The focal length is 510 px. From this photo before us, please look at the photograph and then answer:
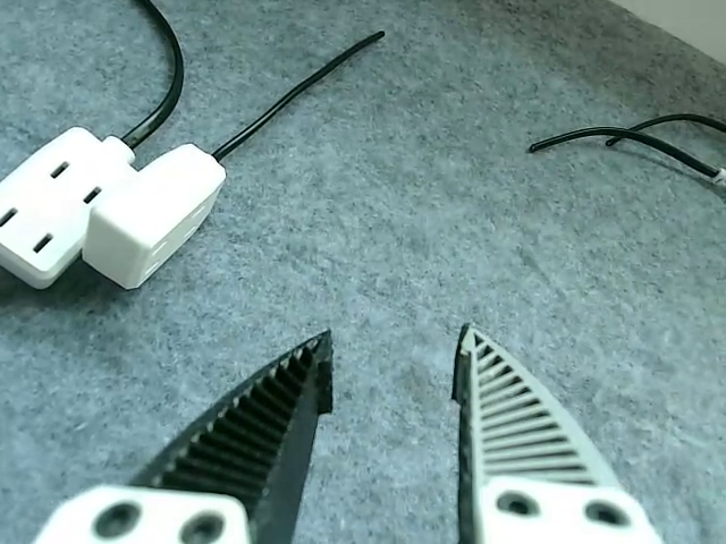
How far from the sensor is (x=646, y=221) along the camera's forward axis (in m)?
0.277

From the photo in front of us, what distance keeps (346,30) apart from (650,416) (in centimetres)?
23.4

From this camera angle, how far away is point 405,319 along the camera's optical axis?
0.205 m

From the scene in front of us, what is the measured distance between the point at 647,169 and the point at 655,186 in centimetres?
1.2

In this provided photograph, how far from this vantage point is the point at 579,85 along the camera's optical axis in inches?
12.21

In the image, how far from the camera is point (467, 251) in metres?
0.230

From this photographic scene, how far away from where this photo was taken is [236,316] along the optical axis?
0.184 m

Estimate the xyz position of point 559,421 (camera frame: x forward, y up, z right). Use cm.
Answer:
(9.0, -2.6, 3.5)

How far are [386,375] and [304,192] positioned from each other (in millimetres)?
83

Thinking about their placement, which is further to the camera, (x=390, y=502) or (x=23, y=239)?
(x=390, y=502)

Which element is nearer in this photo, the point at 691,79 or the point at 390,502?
the point at 390,502

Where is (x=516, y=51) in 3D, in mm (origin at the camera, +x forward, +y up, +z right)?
(304, 131, 91)

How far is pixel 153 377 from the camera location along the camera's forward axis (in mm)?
167

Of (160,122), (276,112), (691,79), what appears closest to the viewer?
(160,122)

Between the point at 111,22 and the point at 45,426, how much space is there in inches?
6.65

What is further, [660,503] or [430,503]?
[660,503]

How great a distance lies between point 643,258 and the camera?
264 millimetres

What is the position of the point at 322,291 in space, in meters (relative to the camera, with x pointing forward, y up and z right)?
(0.199, -0.008, -0.016)

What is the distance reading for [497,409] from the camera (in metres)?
0.095

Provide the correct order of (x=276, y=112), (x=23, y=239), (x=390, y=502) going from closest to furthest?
1. (x=23, y=239)
2. (x=390, y=502)
3. (x=276, y=112)

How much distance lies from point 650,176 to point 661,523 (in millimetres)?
186

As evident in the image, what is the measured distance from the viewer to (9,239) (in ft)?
0.494

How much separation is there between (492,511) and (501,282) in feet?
0.543
